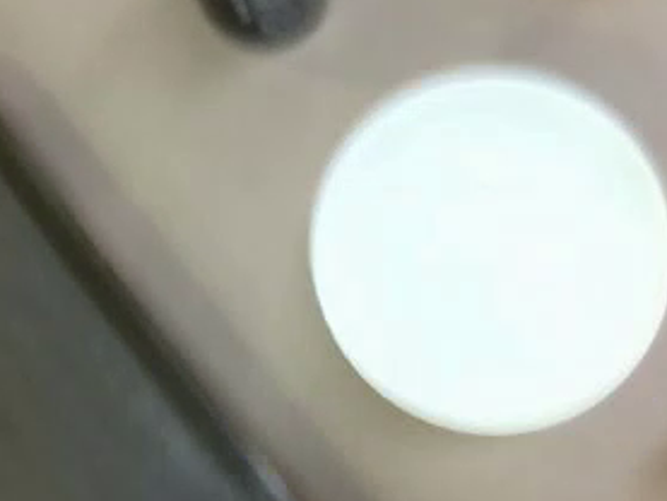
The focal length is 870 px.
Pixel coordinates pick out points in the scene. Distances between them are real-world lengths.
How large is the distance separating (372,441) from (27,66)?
20.1 cm

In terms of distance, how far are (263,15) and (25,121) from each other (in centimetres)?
11.0

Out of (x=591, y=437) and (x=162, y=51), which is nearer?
(x=591, y=437)

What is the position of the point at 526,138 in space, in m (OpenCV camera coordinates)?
(0.060, -0.035, 0.266)

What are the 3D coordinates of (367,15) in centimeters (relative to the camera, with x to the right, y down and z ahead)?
(1.4, -9.0, 32.6)

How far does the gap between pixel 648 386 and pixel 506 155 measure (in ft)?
0.34

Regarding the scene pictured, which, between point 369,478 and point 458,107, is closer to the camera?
point 458,107

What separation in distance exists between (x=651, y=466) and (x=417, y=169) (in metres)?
0.14

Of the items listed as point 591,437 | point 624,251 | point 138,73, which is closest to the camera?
point 624,251

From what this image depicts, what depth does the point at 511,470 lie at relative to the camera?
302 millimetres

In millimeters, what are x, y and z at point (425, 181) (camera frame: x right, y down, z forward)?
(28, -21, 268)

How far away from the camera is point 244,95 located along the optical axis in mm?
326

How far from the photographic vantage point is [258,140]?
0.32 meters

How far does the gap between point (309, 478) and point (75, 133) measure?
0.522 ft

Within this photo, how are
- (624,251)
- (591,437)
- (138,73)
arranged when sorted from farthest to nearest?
(138,73) > (591,437) > (624,251)

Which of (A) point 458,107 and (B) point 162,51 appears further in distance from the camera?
(B) point 162,51

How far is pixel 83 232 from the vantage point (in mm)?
298

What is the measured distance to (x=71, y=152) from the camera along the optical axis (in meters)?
0.33

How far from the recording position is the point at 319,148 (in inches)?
12.65

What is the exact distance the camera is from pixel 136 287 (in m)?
0.32

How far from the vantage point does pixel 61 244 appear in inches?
12.64

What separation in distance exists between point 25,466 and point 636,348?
223mm

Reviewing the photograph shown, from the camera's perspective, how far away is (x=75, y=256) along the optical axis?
0.32 meters
